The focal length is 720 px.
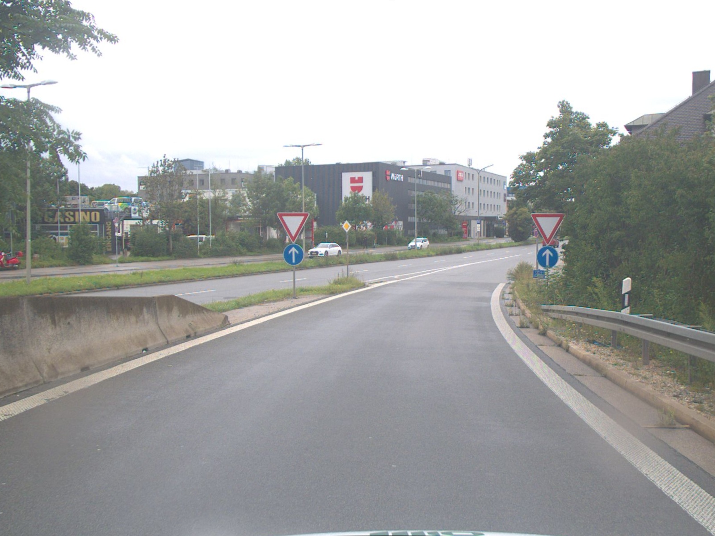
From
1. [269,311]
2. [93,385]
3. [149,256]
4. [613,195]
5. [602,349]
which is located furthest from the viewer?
[149,256]

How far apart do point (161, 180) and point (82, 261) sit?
14.8 meters

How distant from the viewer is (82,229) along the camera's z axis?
54.8 m

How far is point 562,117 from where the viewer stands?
78.4 feet

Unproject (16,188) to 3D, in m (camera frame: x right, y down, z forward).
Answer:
(-4.40, -0.98, 9.54)

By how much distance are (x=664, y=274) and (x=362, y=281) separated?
19722 millimetres

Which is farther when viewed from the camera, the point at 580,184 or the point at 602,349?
the point at 580,184

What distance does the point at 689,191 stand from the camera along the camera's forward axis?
14.1 meters

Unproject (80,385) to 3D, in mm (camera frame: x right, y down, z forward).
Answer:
(-3207, 1303, 8533)

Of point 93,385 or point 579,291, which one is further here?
point 579,291

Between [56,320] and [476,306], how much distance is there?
1603 cm

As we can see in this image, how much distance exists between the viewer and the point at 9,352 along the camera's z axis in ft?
27.4

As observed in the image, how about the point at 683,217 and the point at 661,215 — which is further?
the point at 661,215

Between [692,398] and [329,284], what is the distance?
21992 millimetres

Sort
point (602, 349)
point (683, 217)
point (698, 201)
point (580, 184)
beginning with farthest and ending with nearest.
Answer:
point (580, 184), point (683, 217), point (698, 201), point (602, 349)

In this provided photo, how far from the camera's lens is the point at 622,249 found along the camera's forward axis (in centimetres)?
1976

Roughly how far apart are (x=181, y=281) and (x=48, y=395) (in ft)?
96.7

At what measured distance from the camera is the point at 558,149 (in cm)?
2303

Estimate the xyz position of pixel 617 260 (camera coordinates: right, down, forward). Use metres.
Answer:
(7.19, -0.21, 19.66)

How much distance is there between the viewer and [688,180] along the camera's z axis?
1421 centimetres

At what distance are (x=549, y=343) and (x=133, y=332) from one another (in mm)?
7578

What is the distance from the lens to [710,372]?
28.8 ft

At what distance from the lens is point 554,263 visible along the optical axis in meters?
24.7
